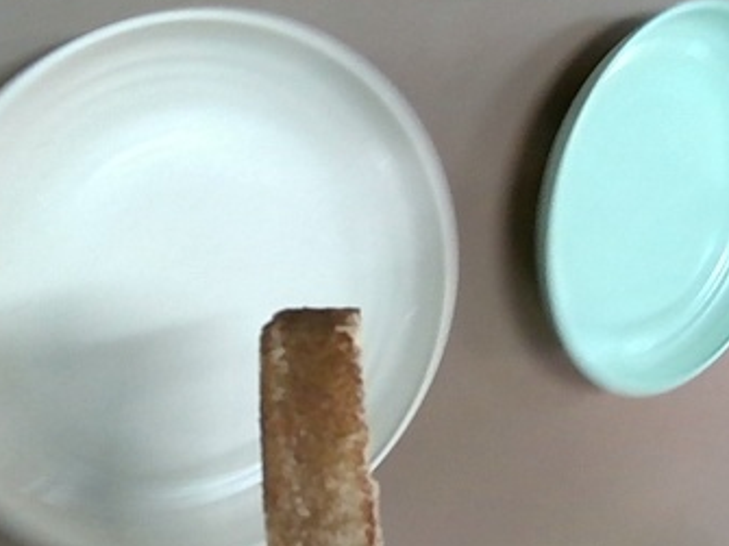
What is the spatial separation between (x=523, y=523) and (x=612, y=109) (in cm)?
22.4

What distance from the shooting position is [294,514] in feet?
0.391

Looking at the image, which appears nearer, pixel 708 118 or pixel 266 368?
pixel 266 368

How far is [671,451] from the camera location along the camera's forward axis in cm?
52.1

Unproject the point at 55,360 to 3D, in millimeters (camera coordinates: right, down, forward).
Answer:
(-104, 30, 288)

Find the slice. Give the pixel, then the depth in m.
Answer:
[323, 505], 0.119 m

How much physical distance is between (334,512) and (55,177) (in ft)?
0.638

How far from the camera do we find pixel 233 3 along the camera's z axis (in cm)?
30.7

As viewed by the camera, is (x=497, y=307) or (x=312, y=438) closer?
(x=312, y=438)

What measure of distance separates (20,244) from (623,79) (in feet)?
0.918

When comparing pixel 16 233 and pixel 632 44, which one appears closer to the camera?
pixel 16 233

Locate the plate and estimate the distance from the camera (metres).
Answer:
(118, 305), 0.295 metres

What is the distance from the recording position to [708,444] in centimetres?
54.3

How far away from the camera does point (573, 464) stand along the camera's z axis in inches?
18.46

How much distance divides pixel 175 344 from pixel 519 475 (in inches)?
8.63

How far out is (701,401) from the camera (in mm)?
526

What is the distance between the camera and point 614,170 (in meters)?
0.425

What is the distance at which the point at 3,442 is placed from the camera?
27.7 cm

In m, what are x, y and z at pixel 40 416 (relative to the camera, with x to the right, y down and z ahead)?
(-0.110, 0.050, 0.289)
